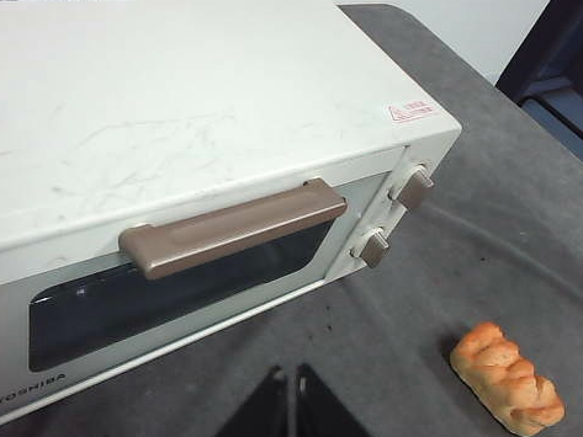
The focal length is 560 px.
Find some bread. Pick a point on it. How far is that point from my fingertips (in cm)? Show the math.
Where the fingertips would meet: pixel (297, 382), depth ≈ 12.3 cm
Bread: pixel (505, 378), depth ≈ 50.1 cm
Ahead = object depth - fingertip depth = 50.1 - 12.3 = 37.8 cm
Right of the fingertips ≈ 18.9 cm
Down from the fingertips ≈ 8.7 cm
Straight-line distance = √(ahead² + right² + down²) = √(37.8² + 18.9² + 8.7²) = 43.1 cm
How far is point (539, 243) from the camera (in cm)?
73.6
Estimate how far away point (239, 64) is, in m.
0.375
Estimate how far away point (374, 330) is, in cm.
54.2
